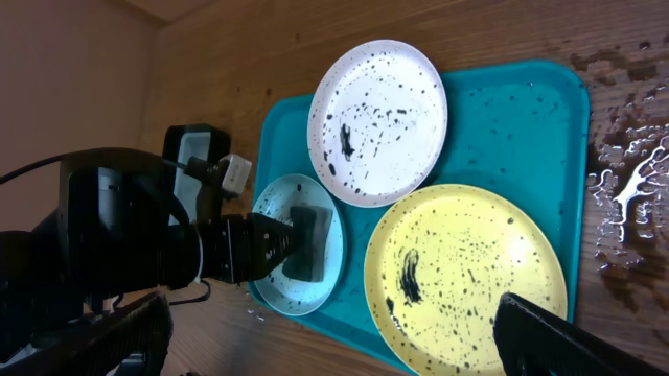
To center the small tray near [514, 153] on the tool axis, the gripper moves 16 centimetres right and 3 centimetres down.
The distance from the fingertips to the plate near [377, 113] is 32 centimetres.
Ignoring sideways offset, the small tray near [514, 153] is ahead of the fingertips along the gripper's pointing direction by 22 centimetres.
